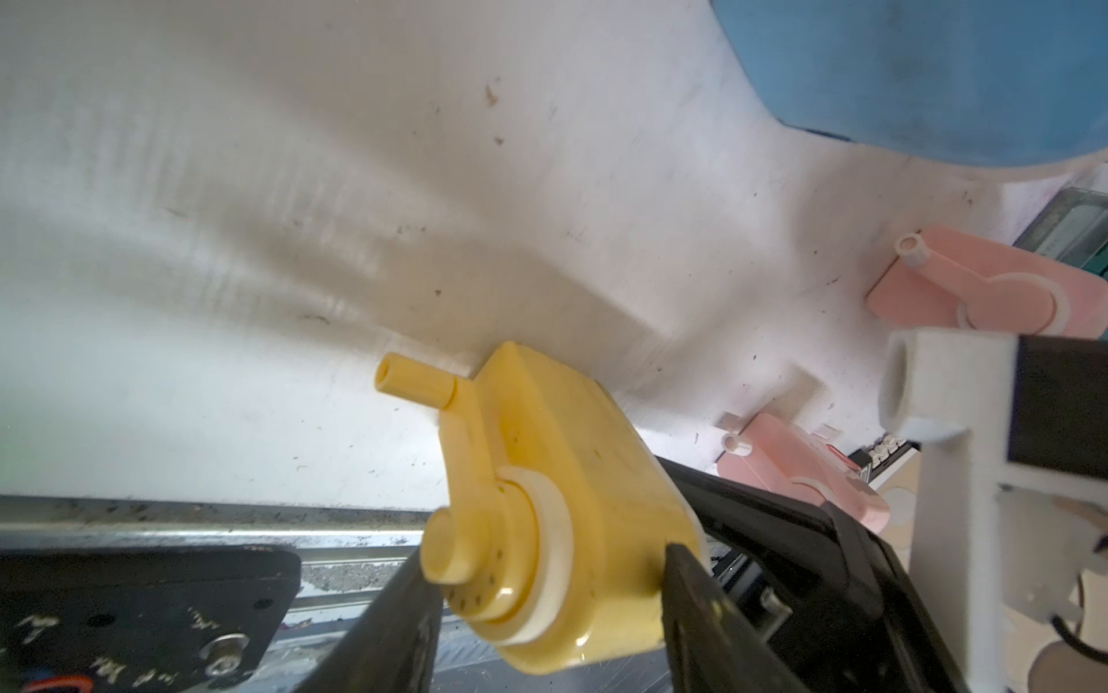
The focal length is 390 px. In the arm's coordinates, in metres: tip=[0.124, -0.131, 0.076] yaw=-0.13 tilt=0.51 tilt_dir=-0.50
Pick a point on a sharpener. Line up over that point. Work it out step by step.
Sharpener: at (564, 479)
Spot straight below the gripper: (553, 564)
Offset right in the picture: about 0.006 m
Offset up in the picture: about 0.020 m
Picture right, in the arm's axes = (cos(yaw), sin(yaw)) = (cos(-0.13), sin(-0.13)) = (0.992, -0.130)
Picture up, in the arm's axes = (-sin(yaw), cos(yaw)) = (0.130, 0.992)
Move = offset right * picture right + offset up * picture up = 0.006 * (0.992, -0.130) + 0.020 * (0.130, 0.992) = (0.009, 0.019) m
New position = tip + move = (0.124, -0.131) + (0.009, 0.019) = (0.133, -0.112) m
Length of the move = sqrt(0.009^2 + 0.019^2) = 0.021 m
Lined up before moving (within 0.02 m)? 0.021 >= 0.02, so no
